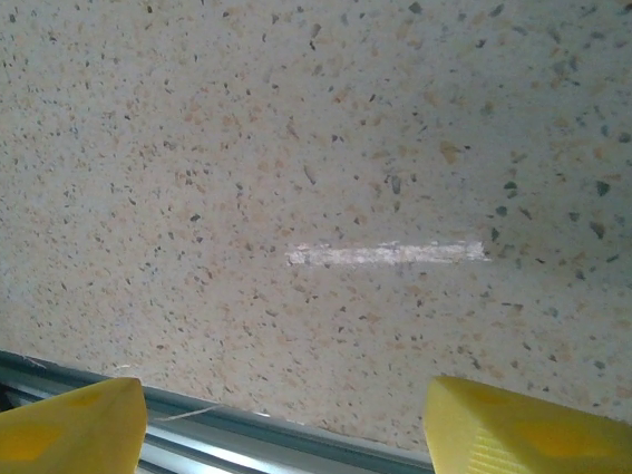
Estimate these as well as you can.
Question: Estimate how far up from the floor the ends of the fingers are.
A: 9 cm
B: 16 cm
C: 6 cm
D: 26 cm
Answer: C

